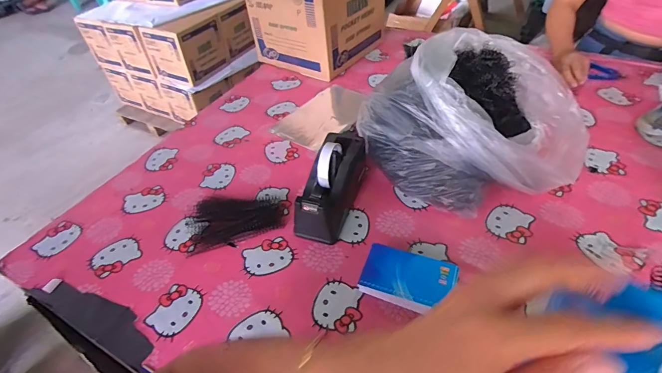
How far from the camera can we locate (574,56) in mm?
956

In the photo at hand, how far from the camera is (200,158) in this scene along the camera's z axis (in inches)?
34.18

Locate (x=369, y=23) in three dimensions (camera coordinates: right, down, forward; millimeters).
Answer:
(118, -501, 1139)

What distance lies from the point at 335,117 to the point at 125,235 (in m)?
0.609

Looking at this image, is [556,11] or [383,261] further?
[556,11]

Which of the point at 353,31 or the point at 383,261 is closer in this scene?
the point at 383,261

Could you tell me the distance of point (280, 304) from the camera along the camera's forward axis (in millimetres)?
575

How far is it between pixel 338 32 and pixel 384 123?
0.473 metres

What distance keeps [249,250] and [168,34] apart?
1.852 meters

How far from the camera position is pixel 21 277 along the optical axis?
67.1 centimetres

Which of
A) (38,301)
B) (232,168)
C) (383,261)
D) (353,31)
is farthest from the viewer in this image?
(353,31)

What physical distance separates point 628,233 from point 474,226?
0.244m

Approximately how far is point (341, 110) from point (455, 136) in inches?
19.73

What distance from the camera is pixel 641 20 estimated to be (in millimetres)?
1042

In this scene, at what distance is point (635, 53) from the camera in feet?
3.313

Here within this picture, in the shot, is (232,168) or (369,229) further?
(232,168)

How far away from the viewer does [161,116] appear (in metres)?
2.626

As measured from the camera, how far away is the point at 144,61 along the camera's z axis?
2.280m

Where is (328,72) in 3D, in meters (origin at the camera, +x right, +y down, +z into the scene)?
(-0.008, -0.329, 1.068)

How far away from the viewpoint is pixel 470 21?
2.354 meters

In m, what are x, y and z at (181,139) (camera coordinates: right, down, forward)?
(-0.374, -0.116, 0.927)

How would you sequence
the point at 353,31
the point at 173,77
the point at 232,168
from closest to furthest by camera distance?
the point at 232,168
the point at 353,31
the point at 173,77

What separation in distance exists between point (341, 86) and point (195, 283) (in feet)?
2.322
